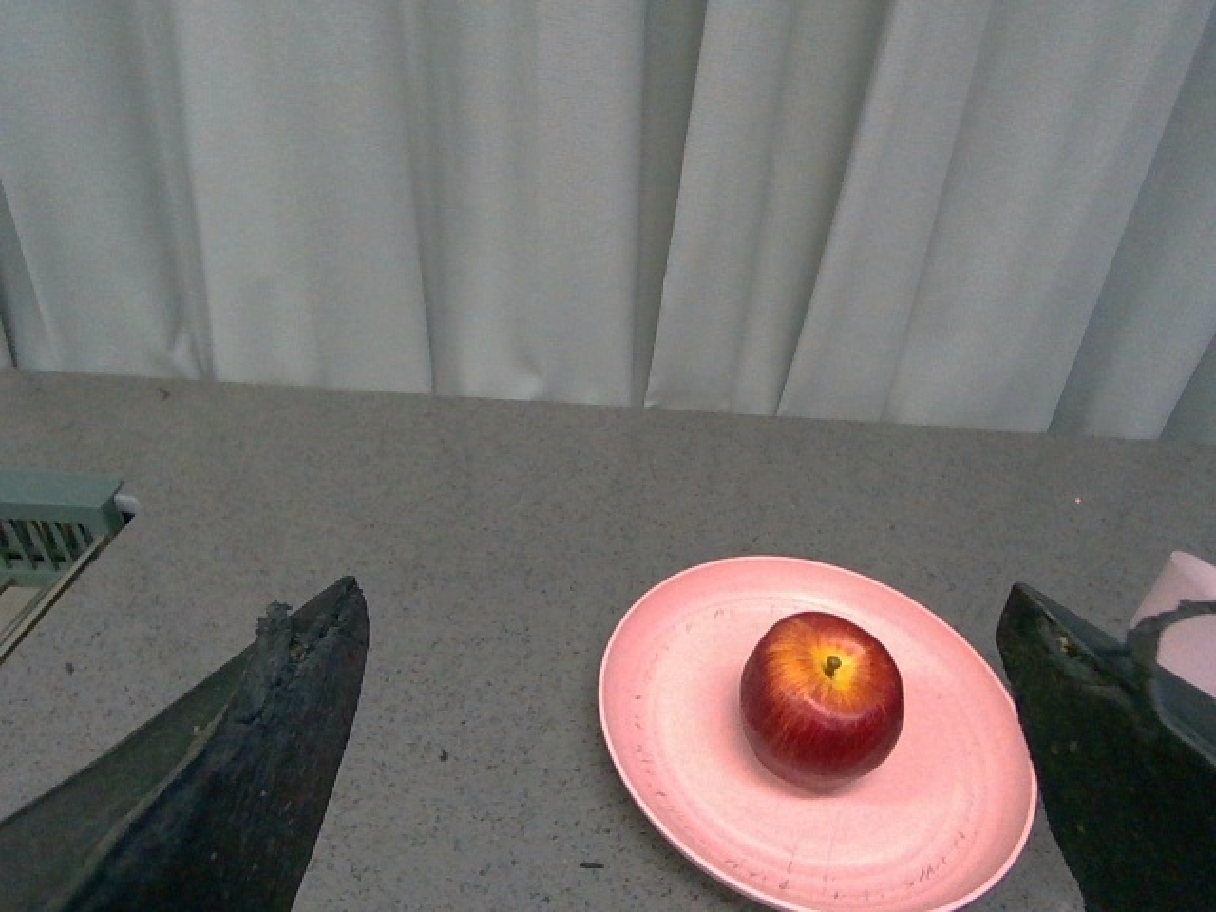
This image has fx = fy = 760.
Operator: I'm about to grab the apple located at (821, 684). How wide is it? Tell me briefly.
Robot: About 76 mm, judging by the image.
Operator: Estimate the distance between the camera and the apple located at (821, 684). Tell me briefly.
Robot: Estimated at 351 mm.
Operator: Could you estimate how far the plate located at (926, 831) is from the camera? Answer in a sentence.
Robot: It's about 367 mm away.
